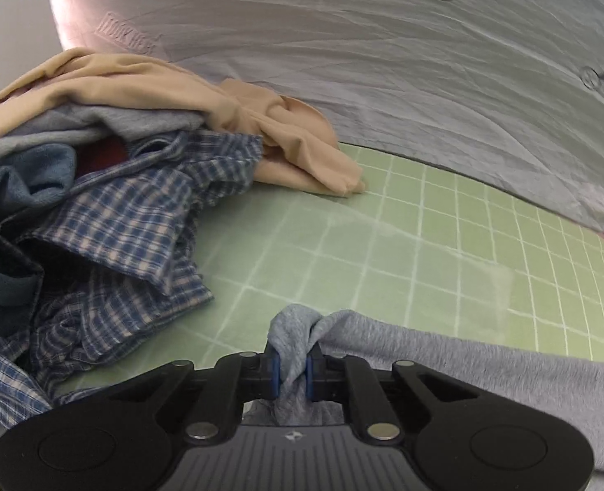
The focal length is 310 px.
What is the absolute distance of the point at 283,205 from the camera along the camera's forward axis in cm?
27.1

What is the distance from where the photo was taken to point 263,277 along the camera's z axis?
0.714ft

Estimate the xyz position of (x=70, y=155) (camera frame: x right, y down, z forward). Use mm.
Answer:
(-119, -50, 121)

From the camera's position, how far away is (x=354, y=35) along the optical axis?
28.3 cm

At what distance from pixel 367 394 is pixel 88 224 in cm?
14.4

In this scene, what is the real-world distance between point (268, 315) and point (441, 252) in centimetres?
15.0

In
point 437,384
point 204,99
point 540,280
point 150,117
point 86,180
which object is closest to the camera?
point 437,384

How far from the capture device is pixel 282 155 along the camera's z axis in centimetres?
29.3

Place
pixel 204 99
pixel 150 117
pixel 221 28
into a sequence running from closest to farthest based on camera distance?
pixel 150 117, pixel 204 99, pixel 221 28

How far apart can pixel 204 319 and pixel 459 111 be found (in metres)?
0.34

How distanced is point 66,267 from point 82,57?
146 millimetres

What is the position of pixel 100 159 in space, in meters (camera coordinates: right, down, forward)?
(-0.118, -0.053, 0.148)

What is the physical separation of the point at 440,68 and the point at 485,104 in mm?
65

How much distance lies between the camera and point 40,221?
0.379 feet

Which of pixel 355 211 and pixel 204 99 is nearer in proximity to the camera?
pixel 204 99

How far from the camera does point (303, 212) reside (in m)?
0.27

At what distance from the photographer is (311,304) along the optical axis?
0.20m

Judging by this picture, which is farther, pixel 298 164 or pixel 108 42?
pixel 108 42

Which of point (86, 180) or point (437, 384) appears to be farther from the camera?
point (86, 180)

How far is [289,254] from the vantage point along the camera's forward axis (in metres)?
0.23

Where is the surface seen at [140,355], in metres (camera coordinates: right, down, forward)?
(-0.106, 0.070, 0.172)

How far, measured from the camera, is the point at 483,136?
0.975ft

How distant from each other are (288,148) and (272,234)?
8.3 centimetres
